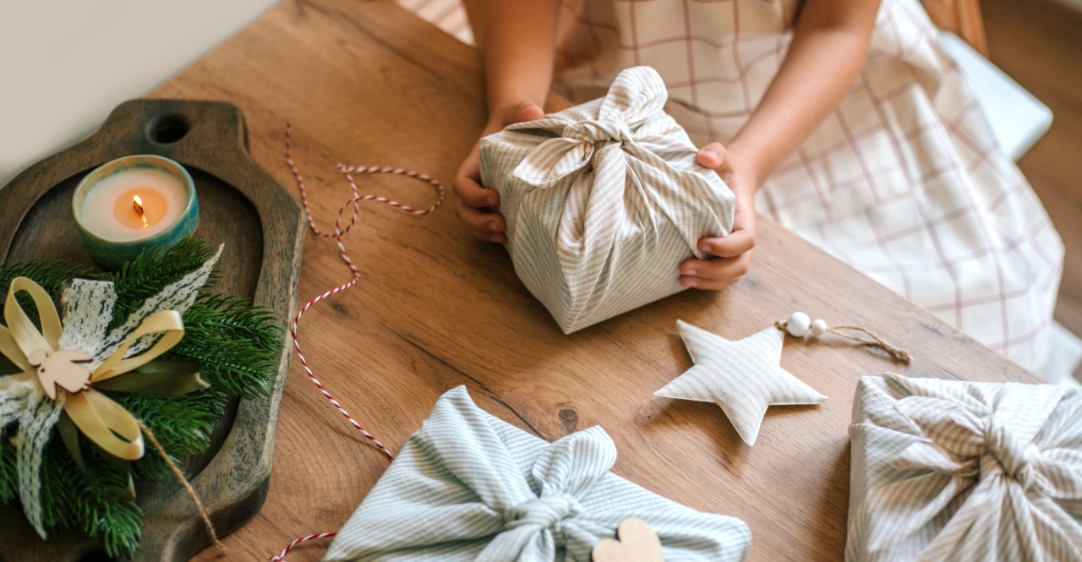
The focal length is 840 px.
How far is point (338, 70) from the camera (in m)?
0.701
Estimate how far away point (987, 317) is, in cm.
69.7
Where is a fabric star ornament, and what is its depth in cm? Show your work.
Position in the image: (738, 376)
Edges: (688, 352), (822, 400)
Span in the image = √((822 − 688)² + (400 − 352)²) = 142 px
Actual span ≈ 9.1 cm
Distance = focal length × actual span / span in the image = 840 × 9.1 / 142 = 53.8 cm
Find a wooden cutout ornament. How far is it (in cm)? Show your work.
Position in the image: (61, 370)
Edges: (27, 360), (89, 379)
Span in the image = √((89 − 27)² + (379 − 360)²) = 65 px
Actual span ≈ 3.5 cm
Distance = focal length × actual span / span in the image = 840 × 3.5 / 65 = 45.2 cm
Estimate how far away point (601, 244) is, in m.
0.518
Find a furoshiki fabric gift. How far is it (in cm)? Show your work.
Position in the image: (603, 201)
Edges: (553, 316), (657, 73)
Span in the image = √((657 − 553)² + (316 − 73)²) = 264 px
Actual span ≈ 17.1 cm
Distance = focal length × actual span / span in the image = 840 × 17.1 / 264 = 54.4 cm
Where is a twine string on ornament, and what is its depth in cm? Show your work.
Position in the image: (850, 337)
Edges: (778, 320), (911, 353)
Span in the image = √((911 − 778)² + (353 − 320)²) = 137 px
Actual span ≈ 9.3 cm
Distance = focal length × actual span / span in the image = 840 × 9.3 / 137 = 57.0 cm
